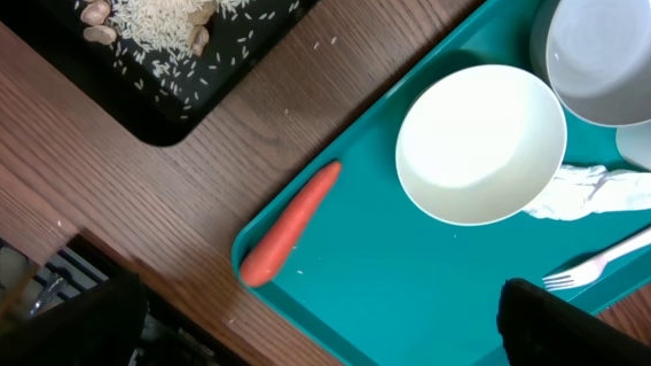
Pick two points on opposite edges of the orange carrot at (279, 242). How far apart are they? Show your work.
Physical span: about 13.2 cm
Opposite edges: (246, 284), (341, 166)
Apparent span = sqrt((341 - 246)^2 + (284 - 166)^2) = 151 px
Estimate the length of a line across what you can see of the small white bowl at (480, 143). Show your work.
Physical span: about 11.9 cm
Opposite edges: (418, 206), (543, 81)
Apparent span = sqrt((543 - 418)^2 + (206 - 81)^2) = 177 px
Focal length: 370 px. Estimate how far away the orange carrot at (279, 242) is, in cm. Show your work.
Depth = focal length * physical span / apparent span = 370 * 13.2 / 151 = 32.3 cm
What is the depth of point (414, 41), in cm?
28.3
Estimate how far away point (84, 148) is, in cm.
31.2
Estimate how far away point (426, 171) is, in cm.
30.6
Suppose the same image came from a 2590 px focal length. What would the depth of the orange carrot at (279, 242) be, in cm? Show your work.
Depth = focal length * physical span / apparent span = 2590 * 13.2 / 151 = 226.4 cm
